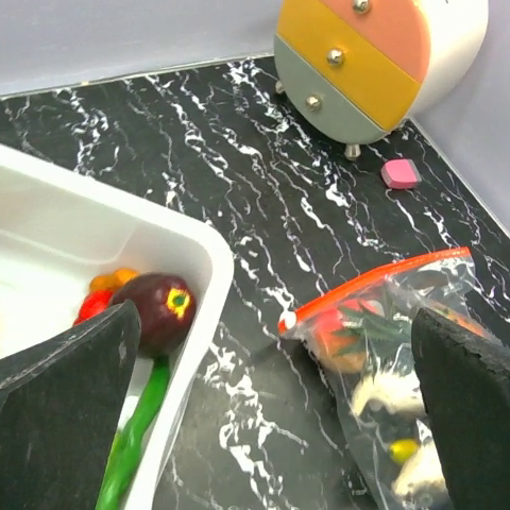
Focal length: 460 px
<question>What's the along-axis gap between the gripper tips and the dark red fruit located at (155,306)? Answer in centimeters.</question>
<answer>roughly 12.4 cm</answer>
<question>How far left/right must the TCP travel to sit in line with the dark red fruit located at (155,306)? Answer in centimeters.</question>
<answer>left by 9.7 cm</answer>
